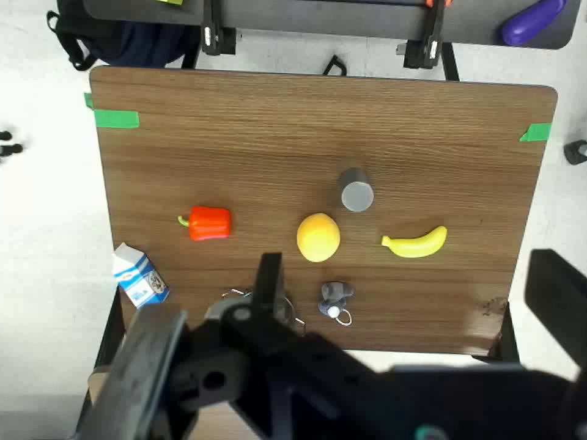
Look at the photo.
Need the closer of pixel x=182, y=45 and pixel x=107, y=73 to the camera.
Pixel x=107, y=73 is the nearer one.
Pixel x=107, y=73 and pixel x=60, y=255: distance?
Around 1.158 m.
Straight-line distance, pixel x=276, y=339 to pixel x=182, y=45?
Around 1.129 m.
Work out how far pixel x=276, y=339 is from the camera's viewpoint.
The camera is 0.101 m from pixel x=276, y=339.
